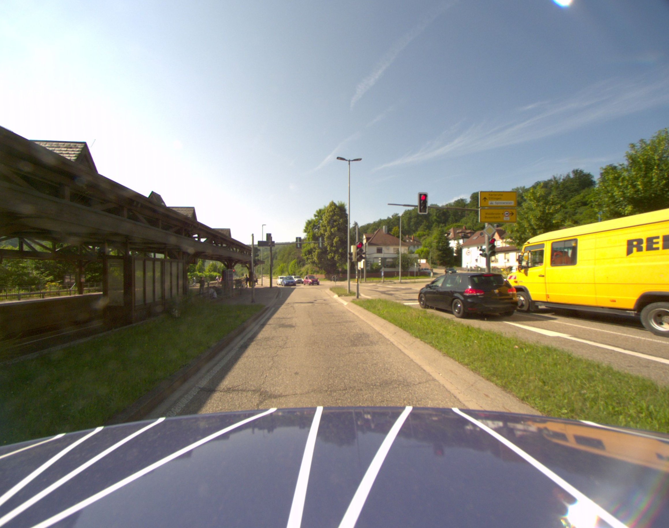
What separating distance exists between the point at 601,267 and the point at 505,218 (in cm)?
1075

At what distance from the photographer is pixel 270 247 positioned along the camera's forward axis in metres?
30.7

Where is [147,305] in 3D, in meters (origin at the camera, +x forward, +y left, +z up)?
(8.82, 6.59, -1.45)

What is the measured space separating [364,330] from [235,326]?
12.8ft

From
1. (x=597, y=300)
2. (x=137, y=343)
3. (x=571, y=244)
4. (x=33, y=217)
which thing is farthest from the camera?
(x=571, y=244)

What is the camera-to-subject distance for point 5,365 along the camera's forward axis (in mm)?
3246

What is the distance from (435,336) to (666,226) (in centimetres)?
530

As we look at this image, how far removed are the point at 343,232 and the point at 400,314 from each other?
49652 millimetres

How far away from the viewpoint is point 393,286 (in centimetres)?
3088

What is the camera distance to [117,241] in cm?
794

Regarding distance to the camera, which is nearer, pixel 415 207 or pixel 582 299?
pixel 582 299

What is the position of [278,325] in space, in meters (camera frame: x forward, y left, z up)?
(8.70, 1.91, -2.07)

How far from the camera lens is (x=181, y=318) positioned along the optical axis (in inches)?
362

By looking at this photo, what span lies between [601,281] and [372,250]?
55595 millimetres

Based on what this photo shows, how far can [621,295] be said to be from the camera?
6.64 metres

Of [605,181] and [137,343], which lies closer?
[137,343]

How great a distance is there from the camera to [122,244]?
863 centimetres

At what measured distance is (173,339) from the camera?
6.24 meters

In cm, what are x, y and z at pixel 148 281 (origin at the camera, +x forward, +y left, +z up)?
(893, 659, -61)

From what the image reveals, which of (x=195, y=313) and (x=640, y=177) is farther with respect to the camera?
(x=640, y=177)

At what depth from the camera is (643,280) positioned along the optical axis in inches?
246

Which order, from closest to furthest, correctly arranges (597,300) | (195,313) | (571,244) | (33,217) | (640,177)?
1. (33,217)
2. (597,300)
3. (571,244)
4. (195,313)
5. (640,177)

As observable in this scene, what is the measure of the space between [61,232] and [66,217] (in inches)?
45.5
